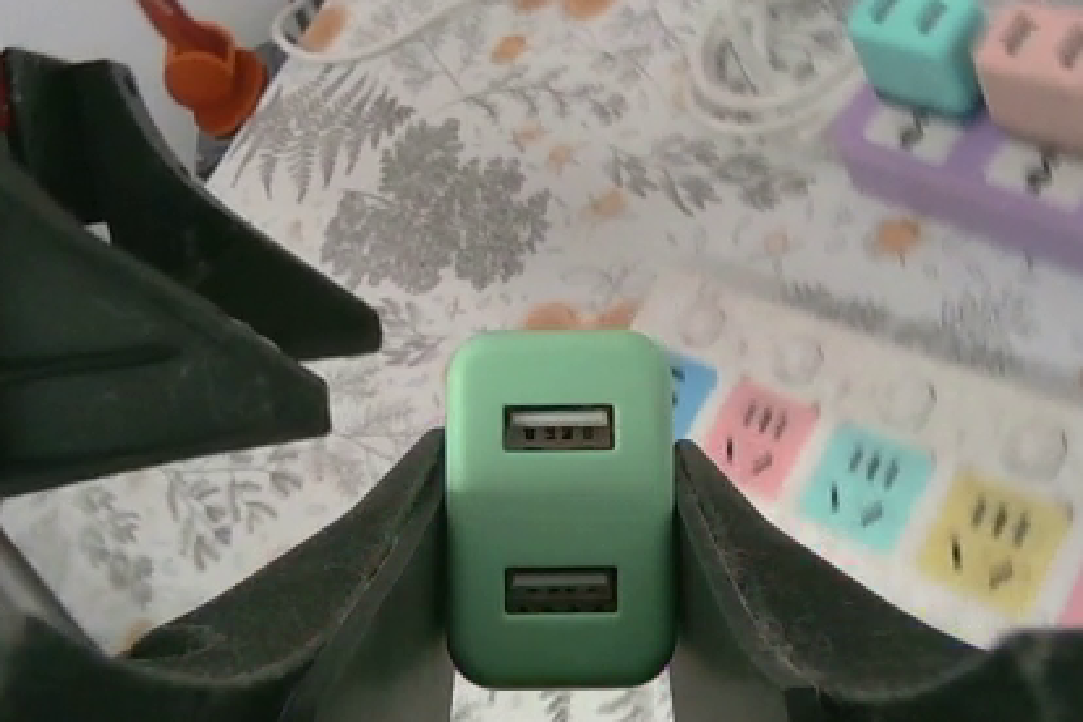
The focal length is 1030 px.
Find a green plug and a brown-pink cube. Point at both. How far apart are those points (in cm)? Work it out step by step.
Green plug: pixel (561, 414), depth ≈ 12.0 cm
Brown-pink cube: pixel (1060, 74), depth ≈ 29.9 cm
Difference in the image plane ≈ 16.7 cm
Depth difference = 29.9 - 12.0 = 17.9 cm
Distance = √(difference in the image plane² + depth difference²) = √(16.7² + 17.9²) = 24.5 cm
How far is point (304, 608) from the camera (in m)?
0.08
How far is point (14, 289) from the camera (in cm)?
21.3
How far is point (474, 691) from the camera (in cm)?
40.3
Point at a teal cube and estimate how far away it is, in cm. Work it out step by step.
Position in the image: (916, 27)
Edges: (849, 36), (971, 52)
Apparent size = √((971 - 849)² + (52 - 36)²) = 123 px
True size ≈ 4.0 cm
Depth = focal length × true size / apparent size = 1030 × 4.0 / 123 = 33.5 cm
